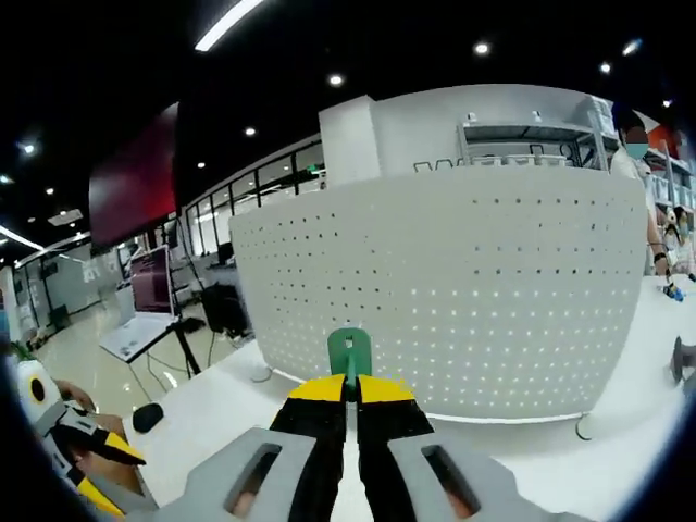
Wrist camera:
Compared with the green hook located at (349, 355), is the white pegboard located at (457, 294) closer to the camera? Return JSON.
Answer: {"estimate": false}
Between point (461, 275) and point (291, 222), which is at greater depth? Return JSON.
Answer: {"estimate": "point (291, 222)"}
quick check: point (429, 291) or point (399, 425) closer to cam? Return JSON.
Answer: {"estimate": "point (399, 425)"}
Distance of point (160, 274) from camera < 20 cm? Return JSON.
Answer: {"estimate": false}
